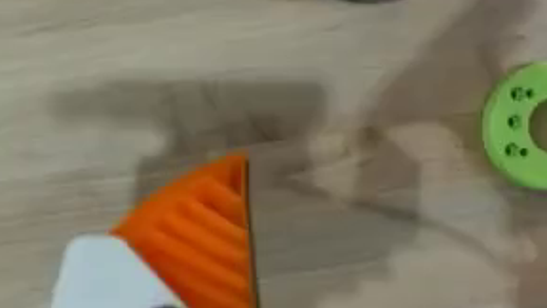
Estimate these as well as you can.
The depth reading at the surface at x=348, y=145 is 44.2cm.
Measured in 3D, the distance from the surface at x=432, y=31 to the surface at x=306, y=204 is 13.9cm.
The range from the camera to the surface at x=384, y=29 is 45.0cm.
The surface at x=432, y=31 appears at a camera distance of 45.6cm.
